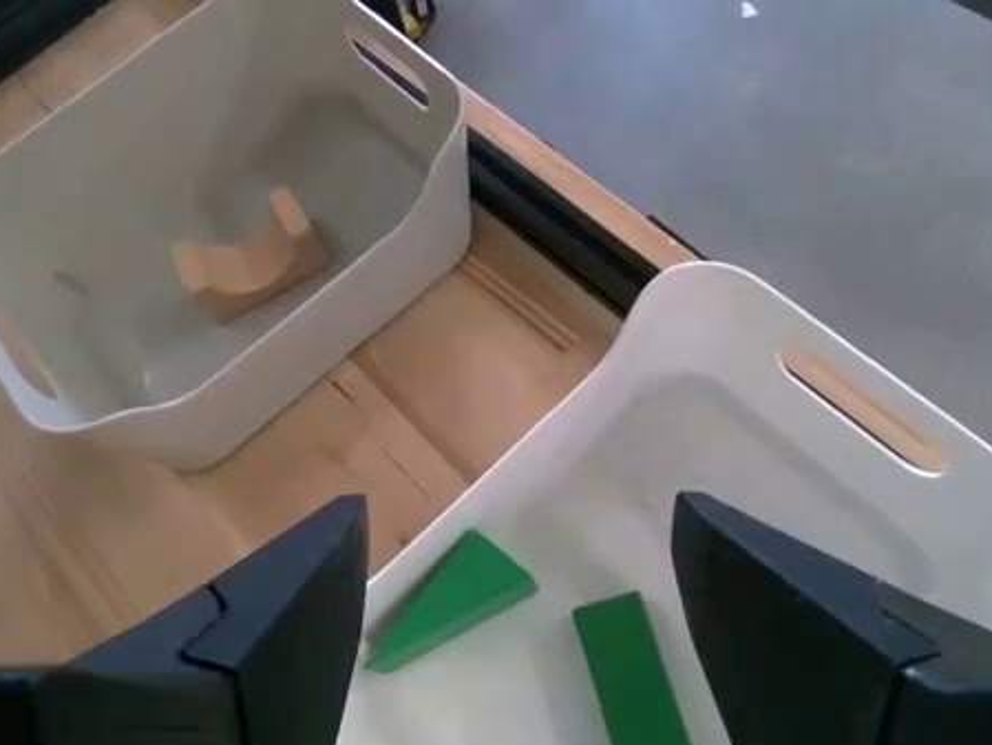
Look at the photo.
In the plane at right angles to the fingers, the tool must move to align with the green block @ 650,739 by 52 mm right and 131 mm down.
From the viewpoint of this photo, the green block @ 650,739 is 234 mm away.
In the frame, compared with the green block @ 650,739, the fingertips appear higher.
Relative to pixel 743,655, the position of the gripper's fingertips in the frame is higher.
